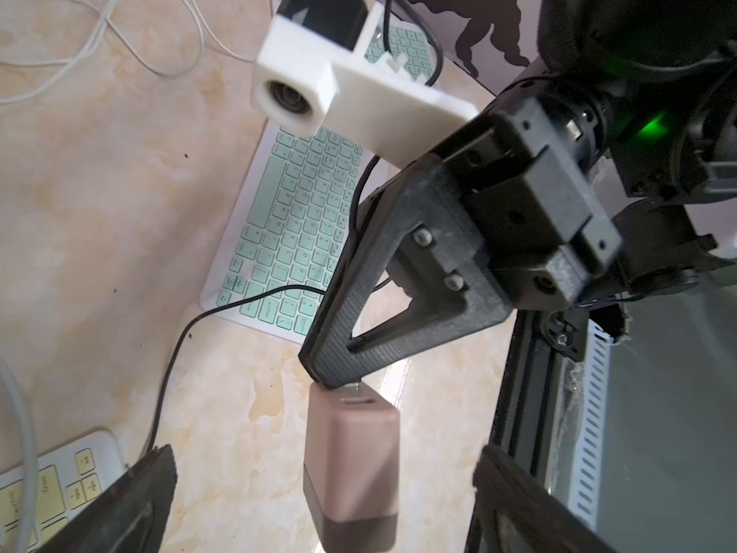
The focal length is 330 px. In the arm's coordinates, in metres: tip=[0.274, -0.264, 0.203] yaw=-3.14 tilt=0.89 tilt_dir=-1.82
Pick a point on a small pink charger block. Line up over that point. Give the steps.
Small pink charger block: pixel (350, 477)
Spot straight below the gripper: (252, 440)
Gap right in the picture ≈ 0.012 m
Gap up in the picture ≈ -0.004 m
Picture right, in the arm's axes = (cos(yaw), sin(yaw)) = (cos(-3.14), sin(-3.14)) = (-1.000, -0.002)
Picture up, in the arm's axes = (-sin(yaw), cos(yaw)) = (0.002, -1.000)
Move = gap right · picture right + gap up · picture up = 0.012 · (-1.000, -0.002) + (-0.004) · (0.002, -1.000) = (-0.012, 0.004) m
New position = tip + move = (0.274, -0.264) + (-0.012, 0.004) = (0.262, -0.260) m
Length of the move = √((-0.012)² + 0.004²) = 0.013 m
Lined up before the move (within 0.02 m)? 0.013 < 0.02, so yes
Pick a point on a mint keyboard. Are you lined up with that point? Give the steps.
Mint keyboard: pixel (294, 218)
Spot straight below the gripper: (252, 440)
Gap right in the picture ≈ 0.027 m
Gap up in the picture ≈ 0.197 m
Picture right, in the arm's axes = (cos(yaw), sin(yaw)) = (cos(-3.14), sin(-3.14)) = (-1.000, -0.002)
Picture up, in the arm's axes = (-sin(yaw), cos(yaw)) = (0.002, -1.000)
Move = gap right · picture right + gap up · picture up = 0.027 · (-1.000, -0.002) + 0.197 · (0.002, -1.000) = (-0.027, -0.197) m
New position = tip + move = (0.274, -0.264) + (-0.027, -0.197) = (0.247, -0.461) m
Length of the move = √((-0.027)² + (-0.197)²) = 0.199 m
Lined up (within 0.02 m)? 0.199 ≥ 0.02, so no
